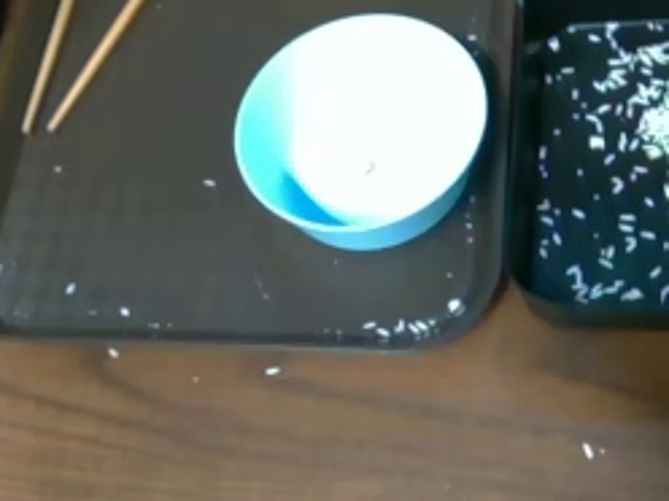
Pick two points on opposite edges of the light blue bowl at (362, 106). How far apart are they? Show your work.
Actual size ≈ 11.4 cm
Edge pixels: (309, 232), (415, 20)
Size in the image = √((415 − 309)² + (232 − 20)²) = 237 px
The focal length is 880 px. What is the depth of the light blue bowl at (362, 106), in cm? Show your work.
Distance = focal length × actual size / size in the image = 880 × 11.4 / 237 = 42.3 cm
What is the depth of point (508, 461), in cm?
38.2
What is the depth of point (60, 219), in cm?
49.8
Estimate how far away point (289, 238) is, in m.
0.451
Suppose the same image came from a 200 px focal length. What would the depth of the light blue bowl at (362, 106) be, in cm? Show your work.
Distance = focal length × actual size / size in the image = 200 × 11.4 / 237 = 9.6 cm
